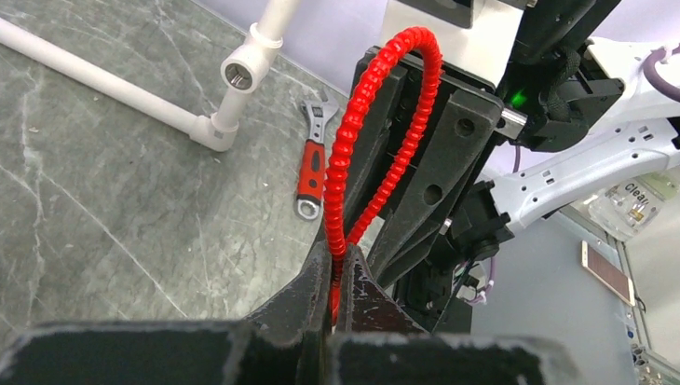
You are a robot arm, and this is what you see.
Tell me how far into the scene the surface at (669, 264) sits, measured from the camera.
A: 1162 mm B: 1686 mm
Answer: A
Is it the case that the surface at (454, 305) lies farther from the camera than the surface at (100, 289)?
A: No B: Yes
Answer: B
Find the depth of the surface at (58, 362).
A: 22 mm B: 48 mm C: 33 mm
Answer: C
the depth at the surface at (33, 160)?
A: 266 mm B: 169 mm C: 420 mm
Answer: C
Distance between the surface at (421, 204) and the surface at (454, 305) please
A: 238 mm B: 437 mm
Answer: B
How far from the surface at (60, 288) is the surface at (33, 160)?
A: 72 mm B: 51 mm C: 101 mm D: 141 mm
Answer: D
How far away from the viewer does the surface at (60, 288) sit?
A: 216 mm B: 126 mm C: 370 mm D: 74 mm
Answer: C
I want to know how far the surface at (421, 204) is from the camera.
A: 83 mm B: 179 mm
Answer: B
